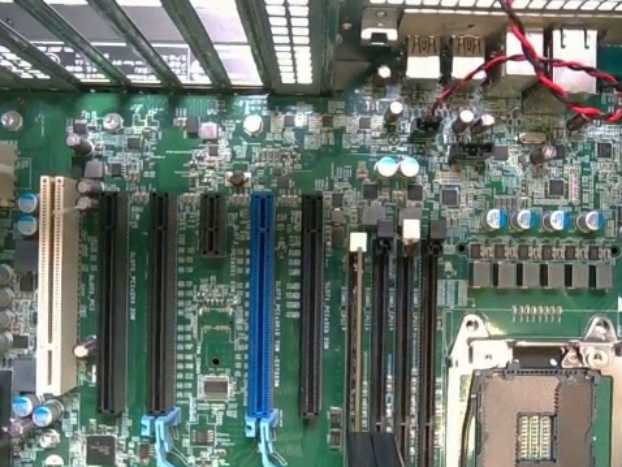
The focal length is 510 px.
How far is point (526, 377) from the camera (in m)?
0.217
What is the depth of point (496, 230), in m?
0.218
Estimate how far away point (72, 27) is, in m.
0.160
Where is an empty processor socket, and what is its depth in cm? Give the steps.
Pixel: (538, 427)
Endpoints: (478, 438), (591, 438)
Apparent size = 591 − 478 = 113 px
True size ≈ 4.8 cm
Depth = focal length × true size ÷ apparent size = 510 × 4.8 ÷ 113 = 21.7 cm
